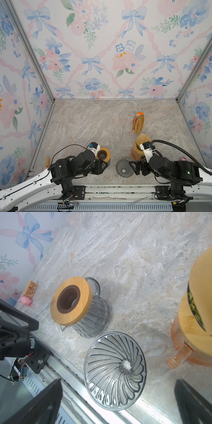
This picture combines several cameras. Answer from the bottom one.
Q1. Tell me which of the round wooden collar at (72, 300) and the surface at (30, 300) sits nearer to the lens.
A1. the round wooden collar at (72, 300)

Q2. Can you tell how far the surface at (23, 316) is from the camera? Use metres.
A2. about 0.213 m

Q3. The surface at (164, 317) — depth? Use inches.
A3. about 10.0 in

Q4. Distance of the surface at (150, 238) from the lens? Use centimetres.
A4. about 33.5 cm

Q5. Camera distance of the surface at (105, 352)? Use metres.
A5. about 0.232 m

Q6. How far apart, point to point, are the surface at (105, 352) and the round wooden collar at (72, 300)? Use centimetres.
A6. about 12.3 cm

